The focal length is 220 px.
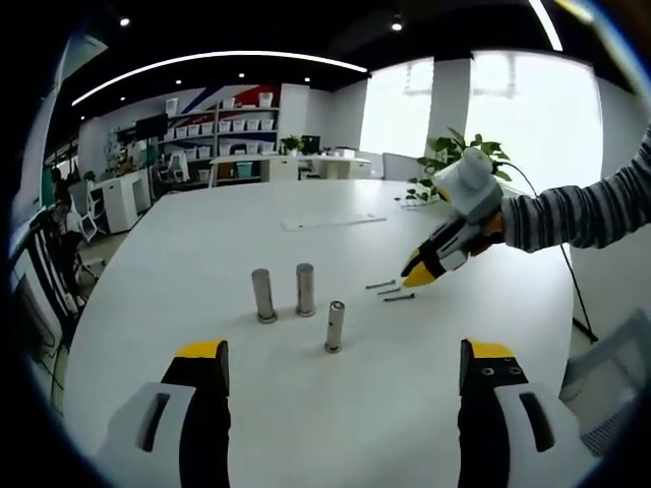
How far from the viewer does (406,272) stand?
11.90 inches

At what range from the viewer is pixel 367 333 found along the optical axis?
236mm

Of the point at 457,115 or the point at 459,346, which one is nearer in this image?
the point at 459,346

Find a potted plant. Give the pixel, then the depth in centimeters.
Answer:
(448, 157), 76.8 centimeters

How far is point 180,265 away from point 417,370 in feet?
1.29

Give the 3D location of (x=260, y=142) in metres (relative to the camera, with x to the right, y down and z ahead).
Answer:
(-1.880, -2.562, 4.490)

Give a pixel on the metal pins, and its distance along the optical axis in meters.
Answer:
[306,290], 0.237 meters

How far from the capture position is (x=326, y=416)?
14.2cm

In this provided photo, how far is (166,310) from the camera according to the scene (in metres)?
0.21

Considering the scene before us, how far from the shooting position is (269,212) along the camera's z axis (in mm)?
579

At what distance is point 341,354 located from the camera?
0.679 feet

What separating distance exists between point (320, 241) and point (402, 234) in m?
0.21

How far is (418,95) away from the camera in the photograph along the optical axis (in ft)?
8.82

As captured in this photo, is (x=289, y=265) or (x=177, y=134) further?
(x=177, y=134)

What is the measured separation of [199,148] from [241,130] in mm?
1089

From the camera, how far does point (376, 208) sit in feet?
2.31

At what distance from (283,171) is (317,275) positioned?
2724mm

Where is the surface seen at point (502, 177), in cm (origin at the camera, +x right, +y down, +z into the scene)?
(63.6, -27.8, 62.0)

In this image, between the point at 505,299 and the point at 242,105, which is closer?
the point at 505,299
